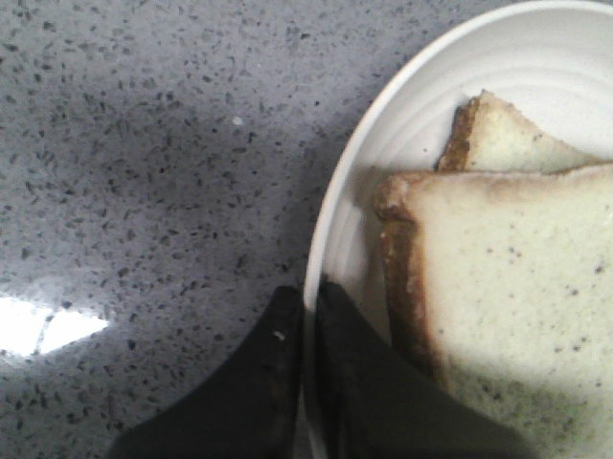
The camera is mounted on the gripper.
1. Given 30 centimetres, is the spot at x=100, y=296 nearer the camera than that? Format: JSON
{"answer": true}
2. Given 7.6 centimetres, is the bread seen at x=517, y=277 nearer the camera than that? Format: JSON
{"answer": false}
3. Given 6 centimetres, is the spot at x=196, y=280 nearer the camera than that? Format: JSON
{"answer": false}
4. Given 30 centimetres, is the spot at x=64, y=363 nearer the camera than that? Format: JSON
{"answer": true}
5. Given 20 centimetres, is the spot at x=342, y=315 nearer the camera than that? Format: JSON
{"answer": true}
